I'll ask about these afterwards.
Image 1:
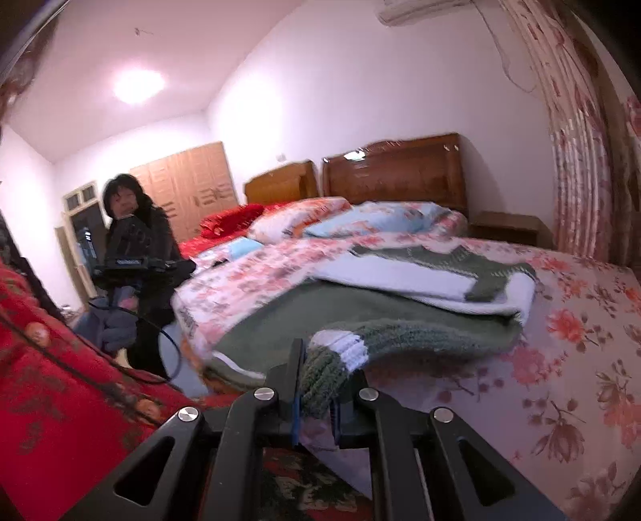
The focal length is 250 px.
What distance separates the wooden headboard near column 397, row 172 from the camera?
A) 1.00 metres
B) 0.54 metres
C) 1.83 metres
C) 1.83 metres
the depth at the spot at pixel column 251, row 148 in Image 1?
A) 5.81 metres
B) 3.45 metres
B) 3.45 metres
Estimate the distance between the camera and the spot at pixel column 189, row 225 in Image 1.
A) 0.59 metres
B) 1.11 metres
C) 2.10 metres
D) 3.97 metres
D) 3.97 metres
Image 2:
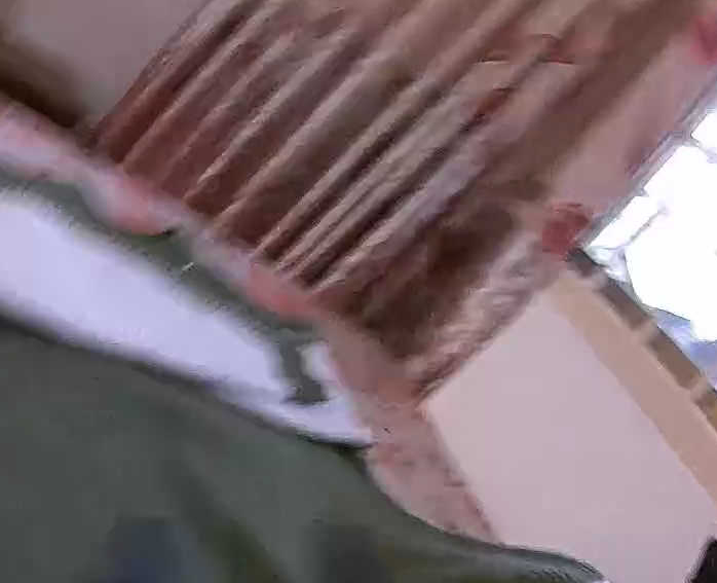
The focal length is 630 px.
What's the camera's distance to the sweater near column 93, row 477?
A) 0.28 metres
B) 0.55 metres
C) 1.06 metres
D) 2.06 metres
A) 0.28 metres
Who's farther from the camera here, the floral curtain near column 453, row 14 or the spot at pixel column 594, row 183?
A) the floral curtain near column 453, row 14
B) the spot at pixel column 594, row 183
A) the floral curtain near column 453, row 14
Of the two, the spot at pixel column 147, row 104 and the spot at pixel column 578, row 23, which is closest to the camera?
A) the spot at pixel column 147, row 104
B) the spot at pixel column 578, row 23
B) the spot at pixel column 578, row 23
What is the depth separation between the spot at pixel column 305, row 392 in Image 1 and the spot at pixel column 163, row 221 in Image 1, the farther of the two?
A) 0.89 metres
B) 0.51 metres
A) 0.89 metres
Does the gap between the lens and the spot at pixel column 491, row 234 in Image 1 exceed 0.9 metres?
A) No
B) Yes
B) Yes
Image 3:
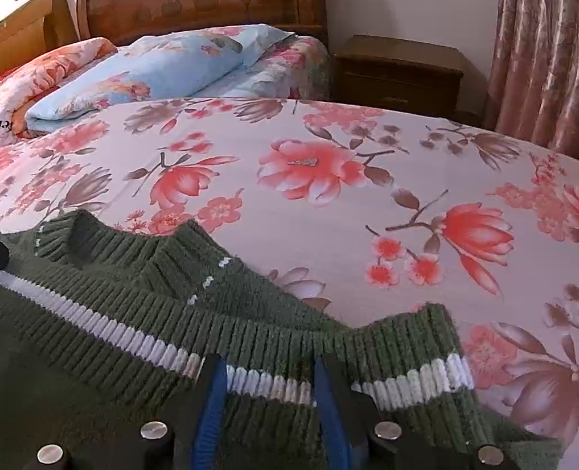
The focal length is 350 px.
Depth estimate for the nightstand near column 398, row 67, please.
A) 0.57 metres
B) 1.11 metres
B) 1.11 metres
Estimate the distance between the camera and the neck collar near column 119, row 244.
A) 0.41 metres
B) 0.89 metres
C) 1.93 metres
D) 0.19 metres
D) 0.19 metres
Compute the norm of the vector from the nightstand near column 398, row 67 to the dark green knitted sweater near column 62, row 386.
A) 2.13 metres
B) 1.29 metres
B) 1.29 metres
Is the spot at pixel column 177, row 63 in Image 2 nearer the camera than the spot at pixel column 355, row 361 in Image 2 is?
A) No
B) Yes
A) No
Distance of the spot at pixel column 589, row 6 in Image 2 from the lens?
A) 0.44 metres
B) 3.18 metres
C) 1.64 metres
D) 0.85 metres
D) 0.85 metres
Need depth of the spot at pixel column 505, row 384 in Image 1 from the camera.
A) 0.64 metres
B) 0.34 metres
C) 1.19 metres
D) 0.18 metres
D) 0.18 metres
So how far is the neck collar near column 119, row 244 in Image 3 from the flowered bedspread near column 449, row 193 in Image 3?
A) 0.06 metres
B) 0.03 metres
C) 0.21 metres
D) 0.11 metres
C) 0.21 metres
